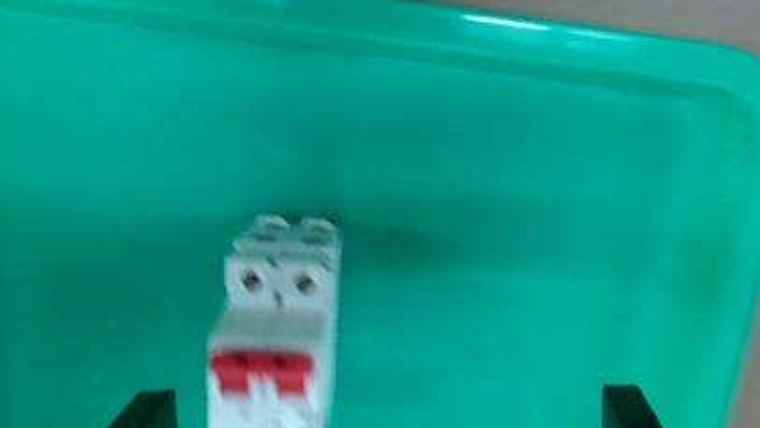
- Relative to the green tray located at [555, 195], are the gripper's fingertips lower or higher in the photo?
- Lower.
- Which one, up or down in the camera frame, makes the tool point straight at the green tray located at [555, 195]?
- Up.
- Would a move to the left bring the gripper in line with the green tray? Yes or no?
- No.
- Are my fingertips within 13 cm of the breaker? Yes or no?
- Yes.
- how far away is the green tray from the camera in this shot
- About 28.1 cm.
